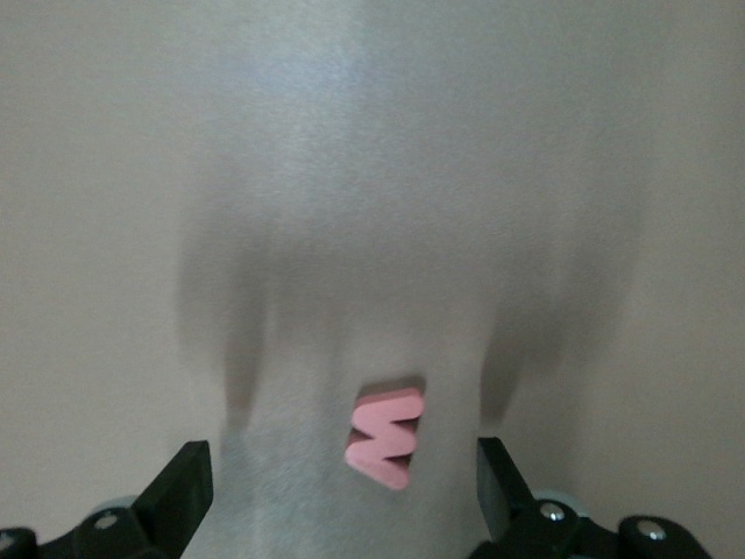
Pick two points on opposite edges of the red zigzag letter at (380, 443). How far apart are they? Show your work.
Actual size ≈ 3.2 cm
Edges: (374, 479), (391, 391)
Size in pixels = √((391 - 374)² + (479 - 391)²) = 90 px
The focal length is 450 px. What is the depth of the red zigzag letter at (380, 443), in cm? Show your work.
Distance from the camera = focal length × actual size / size in pixels = 450 × 3.2 / 90 = 16.0 cm
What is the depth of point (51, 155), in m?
0.15
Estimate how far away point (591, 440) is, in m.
0.17
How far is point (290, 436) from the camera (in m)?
0.17
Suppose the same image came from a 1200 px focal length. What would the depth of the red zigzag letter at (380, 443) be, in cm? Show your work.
Distance from the camera = focal length × actual size / size in pixels = 1200 × 3.2 / 90 = 42.7 cm
